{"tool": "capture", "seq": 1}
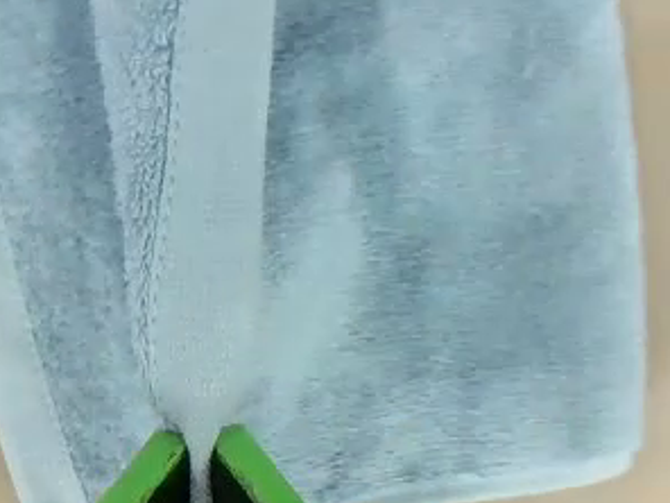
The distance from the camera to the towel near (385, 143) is nineteen centimetres.
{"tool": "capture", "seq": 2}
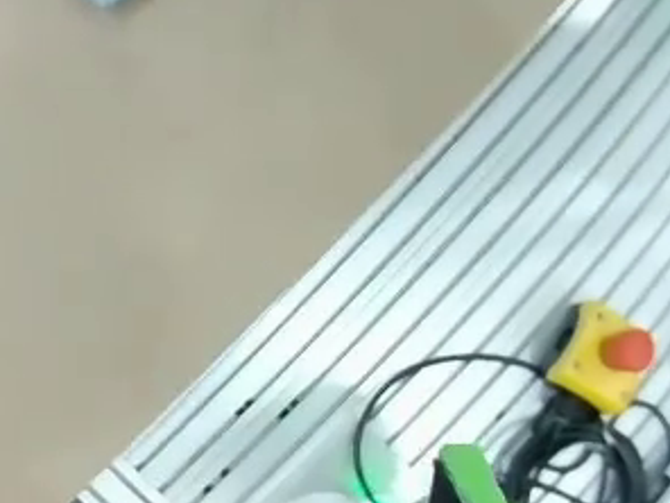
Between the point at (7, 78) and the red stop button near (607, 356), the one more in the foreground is the point at (7, 78).
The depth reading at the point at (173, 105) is sixty centimetres.
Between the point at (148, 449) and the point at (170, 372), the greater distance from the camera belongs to the point at (148, 449).
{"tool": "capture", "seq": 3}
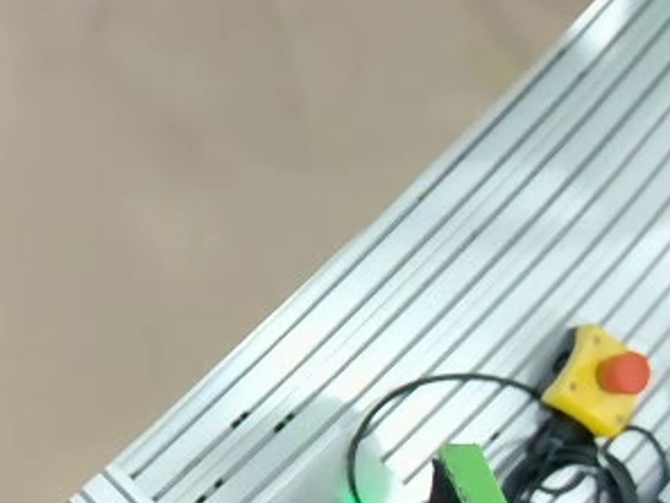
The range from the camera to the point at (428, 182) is seventy-six centimetres.
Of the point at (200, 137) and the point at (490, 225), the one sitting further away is the point at (490, 225).
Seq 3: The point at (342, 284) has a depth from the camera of seventy-five centimetres.
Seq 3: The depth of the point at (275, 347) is seventy-four centimetres.
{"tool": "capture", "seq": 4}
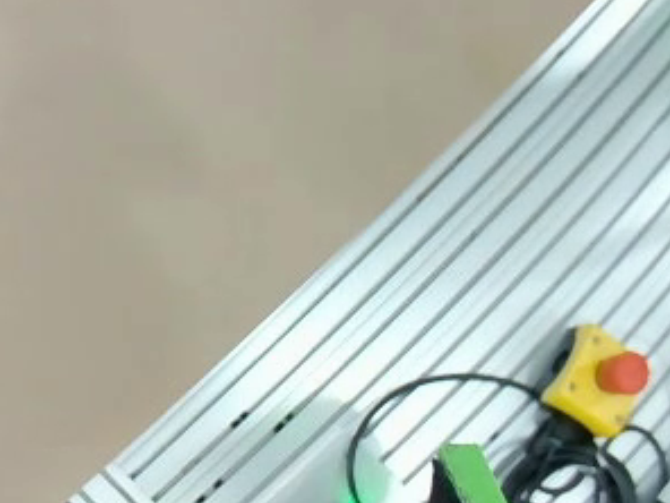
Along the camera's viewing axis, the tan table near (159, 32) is sixty-one centimetres out.
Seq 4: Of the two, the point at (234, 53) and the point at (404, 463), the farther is the point at (404, 463).
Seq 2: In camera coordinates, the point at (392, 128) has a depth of sixty-one centimetres.
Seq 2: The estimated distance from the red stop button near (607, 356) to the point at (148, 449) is forty-two centimetres.
